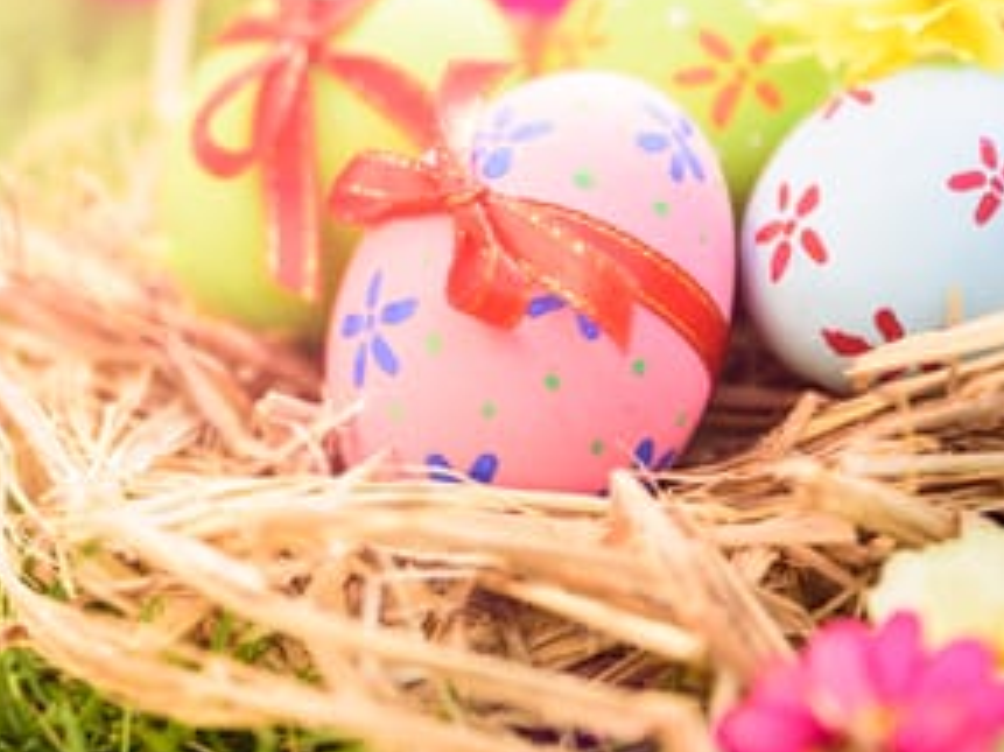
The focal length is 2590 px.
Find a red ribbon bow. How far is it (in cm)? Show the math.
Location: (526, 243)
Opposite edges: (355, 159), (725, 344)
Size in pixels = sqrt((725 - 355)^2 + (344 - 159)^2) = 414 px
Actual size: about 5.1 cm
Depth = focal length * actual size / size in pixels = 2590 * 5.1 / 414 = 31.9 cm
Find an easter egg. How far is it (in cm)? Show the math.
Location: (547, 344)
Opposite edges: (393, 473), (694, 124)
Size in pixels = sqrt((694 - 393)^2 + (473 - 124)^2) = 461 px
Actual size: about 5.7 cm
Depth = focal length * actual size / size in pixels = 2590 * 5.7 / 461 = 32.0 cm
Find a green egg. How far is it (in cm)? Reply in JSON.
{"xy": [341, 131], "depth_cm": 35.3}
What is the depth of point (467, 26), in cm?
35.9
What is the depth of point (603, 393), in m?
0.32
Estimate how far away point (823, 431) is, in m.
0.32
